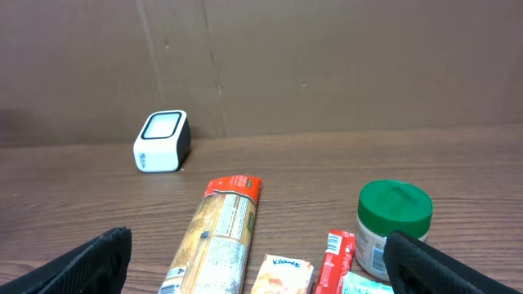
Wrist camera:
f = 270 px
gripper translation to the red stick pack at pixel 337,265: Right: 8.2 centimetres; down: 16.3 centimetres; forward: 13.2 centimetres
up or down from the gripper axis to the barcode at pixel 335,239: Down
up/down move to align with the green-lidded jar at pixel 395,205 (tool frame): Down: 8.4 centimetres
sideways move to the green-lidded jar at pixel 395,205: Right: 12.8 centimetres
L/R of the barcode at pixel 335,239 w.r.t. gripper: Right
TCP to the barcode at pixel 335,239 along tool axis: 16.8 centimetres
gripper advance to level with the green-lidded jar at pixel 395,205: 13.4 centimetres
